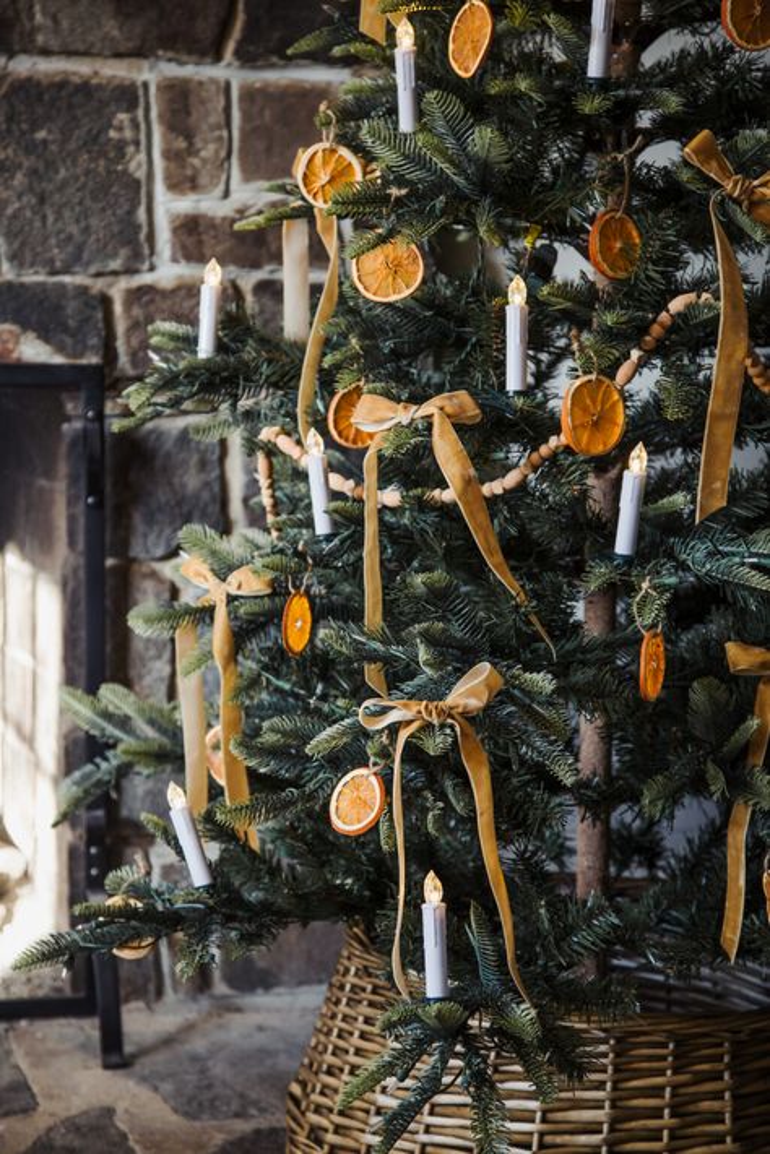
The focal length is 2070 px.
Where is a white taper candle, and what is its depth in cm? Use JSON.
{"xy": [434, 938], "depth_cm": 165.6}
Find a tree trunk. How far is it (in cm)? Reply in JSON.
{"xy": [598, 727], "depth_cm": 189.0}
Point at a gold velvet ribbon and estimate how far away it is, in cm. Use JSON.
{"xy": [480, 784], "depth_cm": 168.7}
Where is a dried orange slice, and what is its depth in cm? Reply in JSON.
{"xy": [593, 416], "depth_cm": 169.4}
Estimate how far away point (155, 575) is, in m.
2.45
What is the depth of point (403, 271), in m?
1.80
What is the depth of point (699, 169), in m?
1.71
